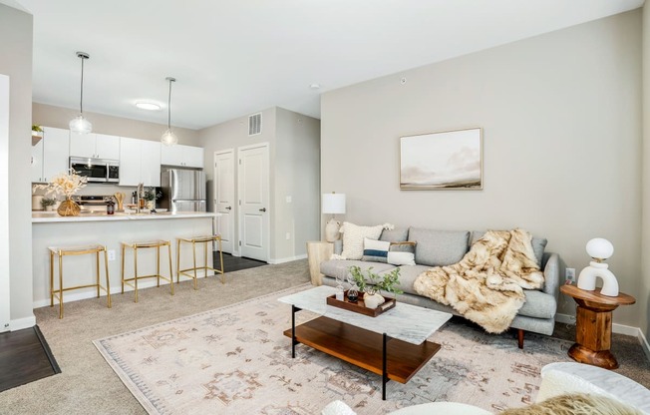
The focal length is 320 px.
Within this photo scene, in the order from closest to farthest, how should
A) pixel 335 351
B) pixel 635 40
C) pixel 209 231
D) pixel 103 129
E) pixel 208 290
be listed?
pixel 335 351
pixel 635 40
pixel 208 290
pixel 209 231
pixel 103 129

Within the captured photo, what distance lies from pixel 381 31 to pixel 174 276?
13.5 feet

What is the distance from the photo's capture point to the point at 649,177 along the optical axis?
2.52 meters

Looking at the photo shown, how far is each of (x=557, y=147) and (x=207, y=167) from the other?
21.5 ft

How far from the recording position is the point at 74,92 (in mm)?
4984

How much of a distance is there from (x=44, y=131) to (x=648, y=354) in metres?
8.09

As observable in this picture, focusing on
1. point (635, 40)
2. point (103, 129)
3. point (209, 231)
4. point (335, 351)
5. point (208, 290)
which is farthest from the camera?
point (103, 129)

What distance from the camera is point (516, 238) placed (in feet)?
9.89

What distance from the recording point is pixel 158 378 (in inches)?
82.7

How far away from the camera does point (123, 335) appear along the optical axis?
2.75 meters

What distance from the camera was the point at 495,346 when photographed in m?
2.58

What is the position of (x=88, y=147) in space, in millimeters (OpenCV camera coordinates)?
(-4282, -1091, 5754)

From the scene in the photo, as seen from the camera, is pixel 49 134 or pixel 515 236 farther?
pixel 49 134

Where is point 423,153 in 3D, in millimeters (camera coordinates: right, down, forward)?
(1222, -676, 3959)

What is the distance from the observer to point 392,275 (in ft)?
7.86

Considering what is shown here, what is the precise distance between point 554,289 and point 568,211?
3.06 ft

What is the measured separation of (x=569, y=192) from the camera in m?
3.07

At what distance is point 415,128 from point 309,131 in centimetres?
280

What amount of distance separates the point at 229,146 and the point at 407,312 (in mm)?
5597

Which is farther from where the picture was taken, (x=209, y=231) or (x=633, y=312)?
(x=209, y=231)

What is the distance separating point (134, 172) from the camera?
632cm

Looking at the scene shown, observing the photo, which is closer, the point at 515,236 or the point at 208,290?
the point at 515,236

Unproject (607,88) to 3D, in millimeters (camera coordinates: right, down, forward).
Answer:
(2577, -1086, 2900)
